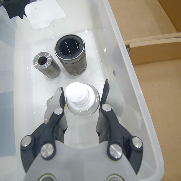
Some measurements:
Question: Give the true size of the steel cylinder at column 47, row 66 along its longest axis.
Answer: 0.059 m

Question: How much distance separates the camera from the larger dark bearing sleeve at column 73, row 57?
Answer: 0.146 m

Question: What distance is the steel cylinder at column 47, row 66 from the camera at?
Answer: 0.169 m

Question: will need to grip the steel cylinder at column 47, row 66, how wide is it
Answer: 0.035 m

